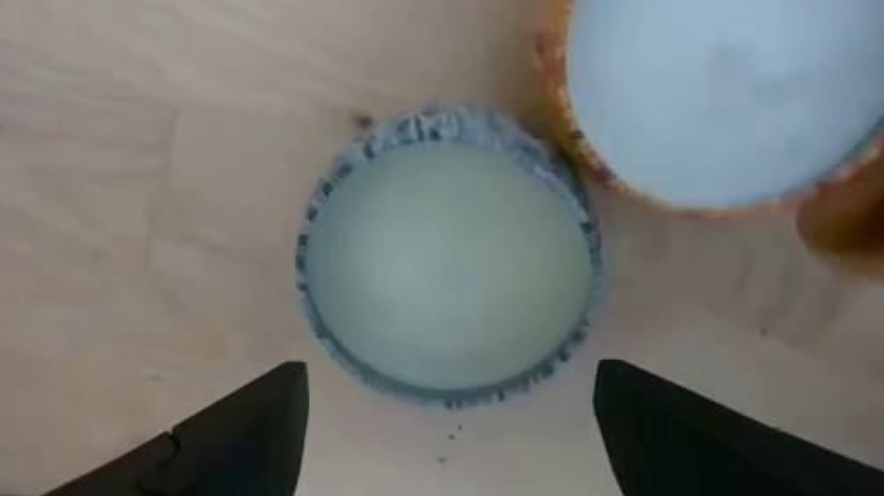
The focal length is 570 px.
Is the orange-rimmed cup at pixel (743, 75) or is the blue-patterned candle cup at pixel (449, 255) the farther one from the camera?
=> the blue-patterned candle cup
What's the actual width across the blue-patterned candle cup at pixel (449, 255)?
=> approximately 5.9 cm
